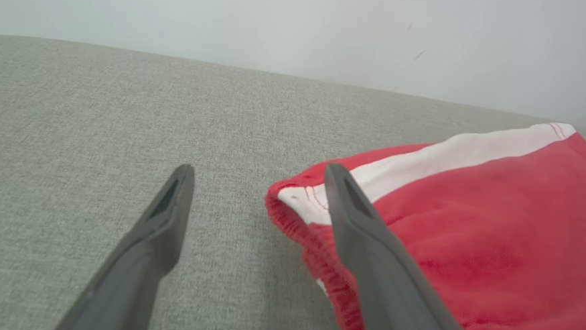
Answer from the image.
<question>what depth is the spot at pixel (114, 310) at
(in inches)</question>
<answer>around 2.4 in</answer>
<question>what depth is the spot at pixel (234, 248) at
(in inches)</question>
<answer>around 6.1 in</answer>
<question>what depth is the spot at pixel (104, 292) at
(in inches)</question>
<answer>around 2.5 in</answer>
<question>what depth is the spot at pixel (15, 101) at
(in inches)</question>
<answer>around 8.1 in</answer>
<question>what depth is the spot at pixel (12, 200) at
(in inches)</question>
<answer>around 5.7 in</answer>
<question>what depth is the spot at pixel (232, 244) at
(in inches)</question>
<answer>around 6.2 in</answer>
